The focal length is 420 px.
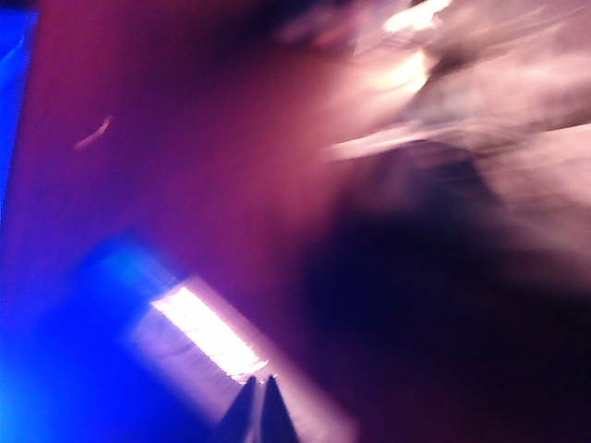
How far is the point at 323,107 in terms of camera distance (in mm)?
304

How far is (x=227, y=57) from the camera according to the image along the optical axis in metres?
0.306

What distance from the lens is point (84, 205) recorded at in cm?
25.4

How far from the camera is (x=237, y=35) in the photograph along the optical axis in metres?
0.314

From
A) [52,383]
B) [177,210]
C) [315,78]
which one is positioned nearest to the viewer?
[52,383]

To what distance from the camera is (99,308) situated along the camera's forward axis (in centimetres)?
23.6

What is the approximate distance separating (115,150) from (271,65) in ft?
0.414

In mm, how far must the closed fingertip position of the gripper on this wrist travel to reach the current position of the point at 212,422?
152

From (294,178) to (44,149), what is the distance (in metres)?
0.156

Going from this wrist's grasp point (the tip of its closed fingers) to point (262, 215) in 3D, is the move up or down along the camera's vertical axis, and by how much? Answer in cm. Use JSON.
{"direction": "up", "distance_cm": 4.0}

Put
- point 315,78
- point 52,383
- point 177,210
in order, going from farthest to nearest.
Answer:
point 315,78, point 177,210, point 52,383

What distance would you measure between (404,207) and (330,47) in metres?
0.141

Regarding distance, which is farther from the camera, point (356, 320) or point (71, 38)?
point (71, 38)

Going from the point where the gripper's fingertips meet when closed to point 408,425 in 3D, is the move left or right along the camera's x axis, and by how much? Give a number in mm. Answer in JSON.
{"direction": "right", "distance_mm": 70}

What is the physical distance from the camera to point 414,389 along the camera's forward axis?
0.246 meters

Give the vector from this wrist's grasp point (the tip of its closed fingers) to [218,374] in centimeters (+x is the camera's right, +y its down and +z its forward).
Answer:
(-3.7, 4.8, 13.7)

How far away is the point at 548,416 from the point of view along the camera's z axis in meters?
0.252

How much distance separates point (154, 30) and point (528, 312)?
0.322 m

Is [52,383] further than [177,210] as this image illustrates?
No

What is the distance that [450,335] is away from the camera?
0.260m

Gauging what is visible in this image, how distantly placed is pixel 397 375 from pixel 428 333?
33 millimetres

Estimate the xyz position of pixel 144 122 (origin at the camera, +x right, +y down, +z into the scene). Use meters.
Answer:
(-0.103, -0.065, 0.279)

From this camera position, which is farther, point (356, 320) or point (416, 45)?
point (416, 45)

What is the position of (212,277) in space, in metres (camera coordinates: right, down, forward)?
(-0.053, 0.034, 0.251)

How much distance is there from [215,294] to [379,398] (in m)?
0.111

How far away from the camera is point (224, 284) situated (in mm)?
251

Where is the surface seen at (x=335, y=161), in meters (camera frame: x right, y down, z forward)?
(0.024, -0.040, 0.290)
